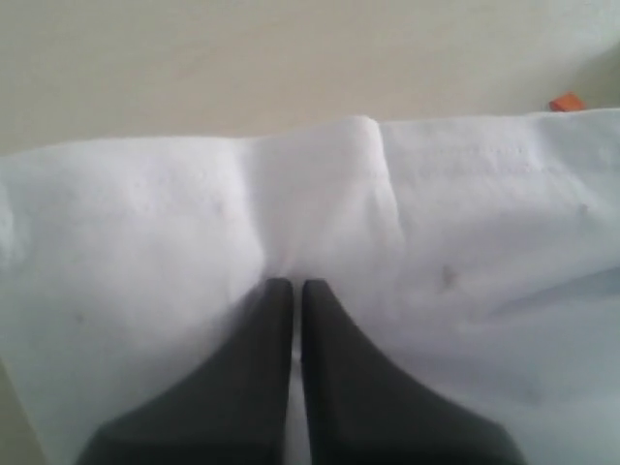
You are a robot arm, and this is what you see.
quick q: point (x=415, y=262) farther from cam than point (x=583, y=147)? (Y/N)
N
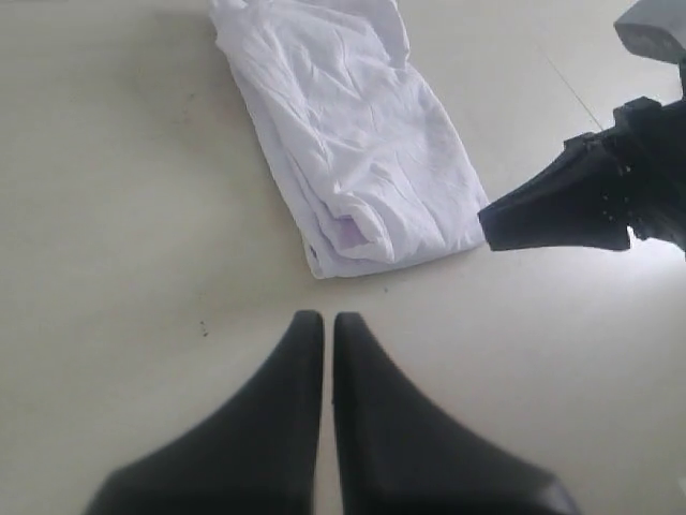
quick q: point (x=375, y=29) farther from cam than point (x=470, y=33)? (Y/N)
N
